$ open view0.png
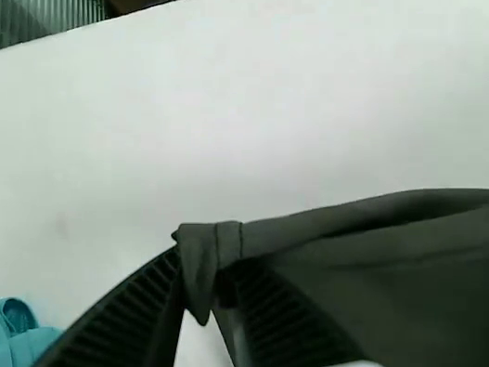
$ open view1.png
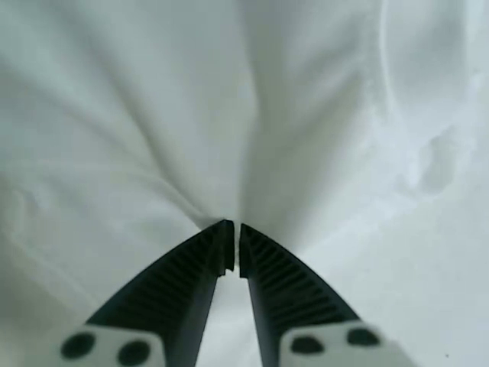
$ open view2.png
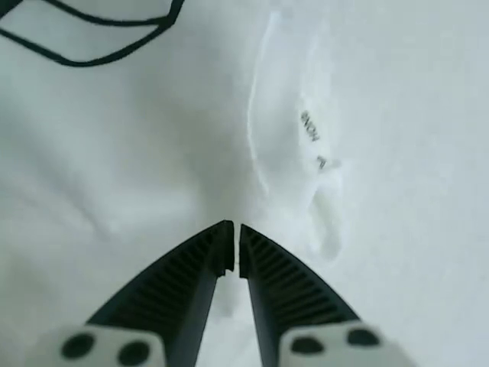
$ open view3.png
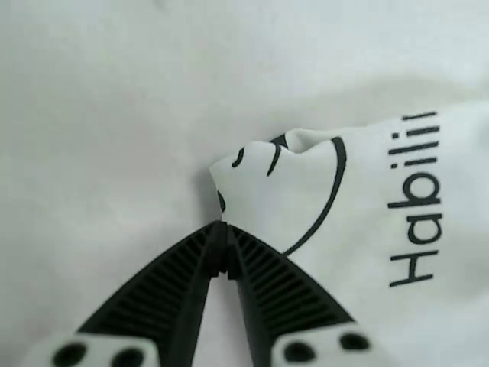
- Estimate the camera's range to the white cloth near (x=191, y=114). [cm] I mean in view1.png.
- The camera is 12.7 centimetres from the white cloth near (x=191, y=114).
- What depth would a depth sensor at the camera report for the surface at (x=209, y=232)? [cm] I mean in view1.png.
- The depth is 12.6 centimetres.
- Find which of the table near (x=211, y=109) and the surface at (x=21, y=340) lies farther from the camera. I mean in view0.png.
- That would be the table near (x=211, y=109).
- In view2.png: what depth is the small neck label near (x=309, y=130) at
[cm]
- Somewhere near 16.2 centimetres.
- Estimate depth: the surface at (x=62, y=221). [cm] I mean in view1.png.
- Its depth is about 14.0 centimetres.
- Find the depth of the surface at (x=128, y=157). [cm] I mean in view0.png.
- It's about 31.2 centimetres away.
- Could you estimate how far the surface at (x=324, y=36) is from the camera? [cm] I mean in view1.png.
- Close to 11.9 centimetres.
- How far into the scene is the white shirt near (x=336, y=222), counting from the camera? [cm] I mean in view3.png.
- 14.7 centimetres or so.
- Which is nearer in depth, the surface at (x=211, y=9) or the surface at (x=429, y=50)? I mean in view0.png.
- Looks like the surface at (x=429, y=50).
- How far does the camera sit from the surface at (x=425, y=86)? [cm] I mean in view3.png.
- The surface at (x=425, y=86) sits about 15.1 centimetres away.
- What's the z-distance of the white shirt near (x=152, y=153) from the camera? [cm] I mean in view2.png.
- It's roughly 15.9 centimetres from the lens.
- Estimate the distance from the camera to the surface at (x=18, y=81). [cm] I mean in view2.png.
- Looks like 14.9 centimetres.
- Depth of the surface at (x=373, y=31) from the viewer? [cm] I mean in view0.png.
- Looks like 29.6 centimetres.
